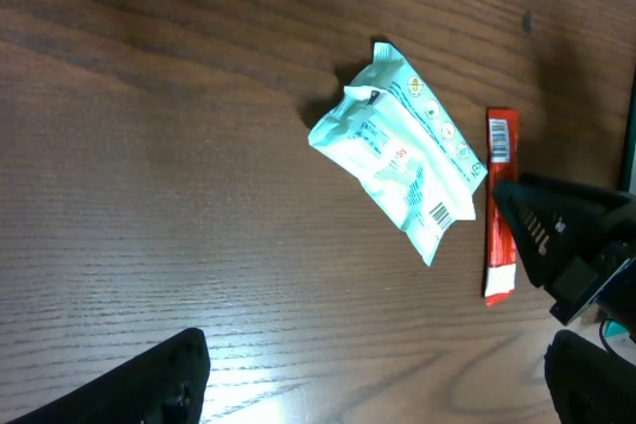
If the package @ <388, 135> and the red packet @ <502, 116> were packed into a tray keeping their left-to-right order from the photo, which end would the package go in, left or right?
left
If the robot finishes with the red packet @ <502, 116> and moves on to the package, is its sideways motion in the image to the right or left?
left
